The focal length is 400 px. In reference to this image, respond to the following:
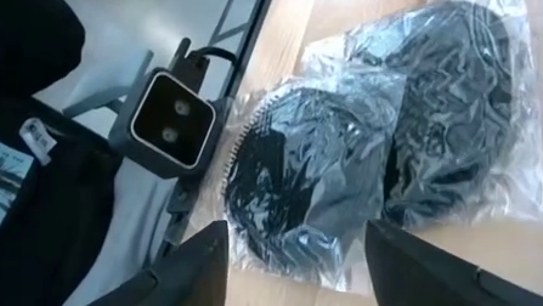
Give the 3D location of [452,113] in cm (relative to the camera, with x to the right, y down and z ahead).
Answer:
(6.2, -1.4, 13.8)

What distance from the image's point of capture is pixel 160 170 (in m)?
0.216

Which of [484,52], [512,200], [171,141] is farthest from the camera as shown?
[171,141]

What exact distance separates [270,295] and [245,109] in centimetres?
11.2

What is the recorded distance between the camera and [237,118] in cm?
22.9

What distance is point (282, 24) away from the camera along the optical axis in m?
0.255

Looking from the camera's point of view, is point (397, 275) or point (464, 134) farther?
point (464, 134)

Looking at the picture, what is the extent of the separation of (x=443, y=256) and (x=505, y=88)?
0.081 m

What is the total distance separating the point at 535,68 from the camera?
13.2 centimetres

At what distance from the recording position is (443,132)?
0.449 feet

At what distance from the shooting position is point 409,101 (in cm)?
14.7

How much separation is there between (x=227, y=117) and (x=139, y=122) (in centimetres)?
5.5

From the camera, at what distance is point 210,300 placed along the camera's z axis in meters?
0.082

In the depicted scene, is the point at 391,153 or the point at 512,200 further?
the point at 391,153

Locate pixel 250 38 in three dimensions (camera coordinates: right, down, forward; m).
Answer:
(-0.015, -0.078, 0.273)

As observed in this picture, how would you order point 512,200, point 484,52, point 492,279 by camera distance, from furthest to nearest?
1. point 484,52
2. point 512,200
3. point 492,279

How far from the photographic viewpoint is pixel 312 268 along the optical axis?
0.139 meters

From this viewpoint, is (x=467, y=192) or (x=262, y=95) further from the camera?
(x=262, y=95)

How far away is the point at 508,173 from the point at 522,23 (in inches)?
2.36

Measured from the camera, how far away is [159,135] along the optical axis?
20.7 cm

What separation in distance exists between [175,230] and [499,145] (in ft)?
0.526

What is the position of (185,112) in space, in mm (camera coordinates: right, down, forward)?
(-48, -22, 217)

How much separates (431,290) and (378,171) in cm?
6.8
